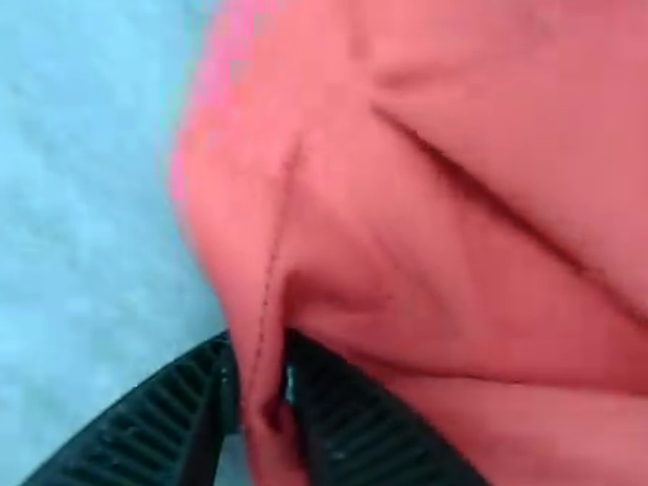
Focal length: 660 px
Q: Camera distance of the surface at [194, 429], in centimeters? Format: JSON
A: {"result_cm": 9.9}
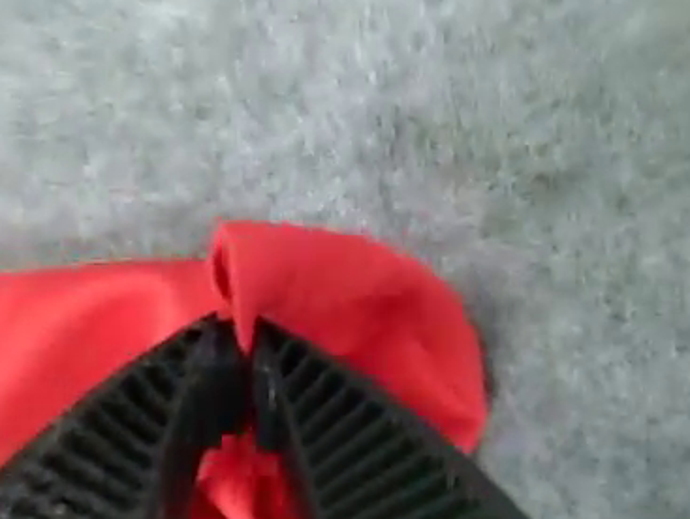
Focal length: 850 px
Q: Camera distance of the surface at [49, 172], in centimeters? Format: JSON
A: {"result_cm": 18.2}
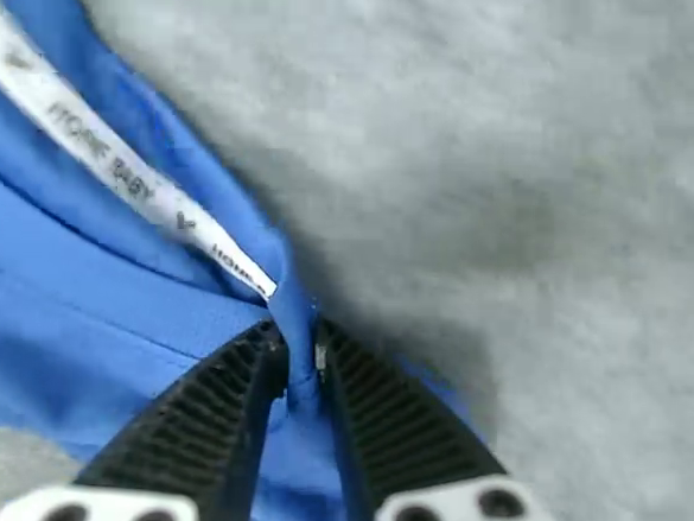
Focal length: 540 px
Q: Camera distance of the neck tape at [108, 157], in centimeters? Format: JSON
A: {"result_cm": 12.3}
